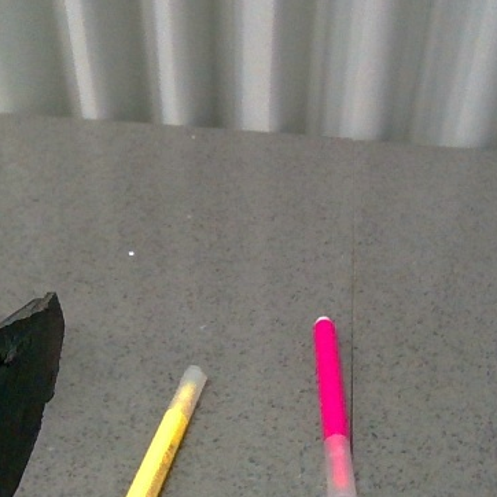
**If a tool sweeps the pink pen at 335,424 rightward in the camera image, does the pink pen at 335,424 get closer to the yellow marker at 146,486?**
no

**If I tell a helper to swap the pink pen at 335,424 with the yellow marker at 146,486, in which direction would they carry the yellow marker at 146,486 across the image, right or left?**
right

